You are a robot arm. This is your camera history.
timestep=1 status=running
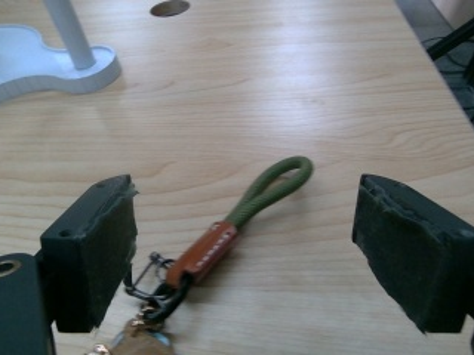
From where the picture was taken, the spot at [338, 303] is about 6.0 in away.
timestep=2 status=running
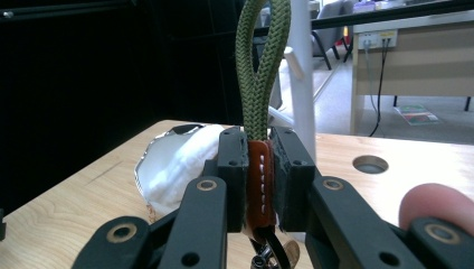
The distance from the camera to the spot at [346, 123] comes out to 70.0 in.
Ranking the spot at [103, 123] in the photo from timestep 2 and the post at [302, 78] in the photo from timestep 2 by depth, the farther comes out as the spot at [103, 123] in the photo from timestep 2.
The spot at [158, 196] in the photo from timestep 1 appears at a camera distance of 7.9 in.
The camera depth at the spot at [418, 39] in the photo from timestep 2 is 43.2 in.
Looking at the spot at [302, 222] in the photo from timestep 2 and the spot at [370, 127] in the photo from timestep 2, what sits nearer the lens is the spot at [302, 222] in the photo from timestep 2.
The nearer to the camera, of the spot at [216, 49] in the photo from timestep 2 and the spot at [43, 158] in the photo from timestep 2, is the spot at [43, 158] in the photo from timestep 2.
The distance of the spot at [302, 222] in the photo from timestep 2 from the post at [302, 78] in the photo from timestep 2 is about 5.8 in.
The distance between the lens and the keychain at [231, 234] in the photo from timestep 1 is 6.4 in.
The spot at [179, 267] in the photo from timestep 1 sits 6.0 in from the camera.
